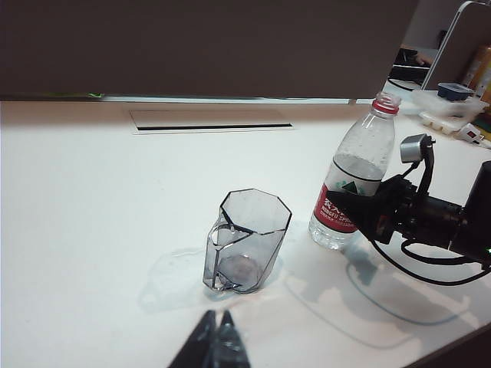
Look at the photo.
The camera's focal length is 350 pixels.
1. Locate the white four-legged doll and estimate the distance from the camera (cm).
I can't spot any white four-legged doll.
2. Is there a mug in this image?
Yes.
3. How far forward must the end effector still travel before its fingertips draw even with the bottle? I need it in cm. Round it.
Approximately 32 centimetres.
